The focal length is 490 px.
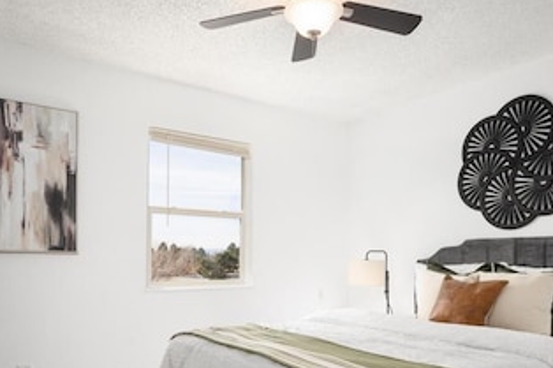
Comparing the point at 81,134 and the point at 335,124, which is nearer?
the point at 81,134

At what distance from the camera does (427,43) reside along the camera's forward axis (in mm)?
3334

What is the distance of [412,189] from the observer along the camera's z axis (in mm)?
4368

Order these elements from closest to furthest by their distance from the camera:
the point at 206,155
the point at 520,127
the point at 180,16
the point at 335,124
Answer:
the point at 180,16 → the point at 520,127 → the point at 206,155 → the point at 335,124

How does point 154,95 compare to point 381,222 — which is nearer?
point 154,95

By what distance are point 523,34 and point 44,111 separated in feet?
10.2

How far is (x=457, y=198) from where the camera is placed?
3967mm

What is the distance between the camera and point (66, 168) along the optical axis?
11.0 feet

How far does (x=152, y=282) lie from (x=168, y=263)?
0.21 m

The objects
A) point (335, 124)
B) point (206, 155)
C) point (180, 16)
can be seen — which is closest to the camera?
point (180, 16)

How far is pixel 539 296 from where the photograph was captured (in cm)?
270

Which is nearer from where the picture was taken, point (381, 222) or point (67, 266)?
point (67, 266)

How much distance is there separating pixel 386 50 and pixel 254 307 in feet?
7.67

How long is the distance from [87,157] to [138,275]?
0.93 m

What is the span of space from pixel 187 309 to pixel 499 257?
2.40 metres

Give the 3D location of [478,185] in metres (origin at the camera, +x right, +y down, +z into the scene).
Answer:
(1.55, 0.04, 3.78)

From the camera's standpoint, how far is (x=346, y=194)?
16.7ft

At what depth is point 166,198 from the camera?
395cm

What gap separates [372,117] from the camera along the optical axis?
4920 millimetres

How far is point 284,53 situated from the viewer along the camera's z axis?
350cm

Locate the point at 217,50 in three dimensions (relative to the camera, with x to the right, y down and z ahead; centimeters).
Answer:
(-40, -87, 343)

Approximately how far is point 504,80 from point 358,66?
3.60ft

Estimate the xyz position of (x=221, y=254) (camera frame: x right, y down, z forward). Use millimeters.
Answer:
(-489, 638, 4216)
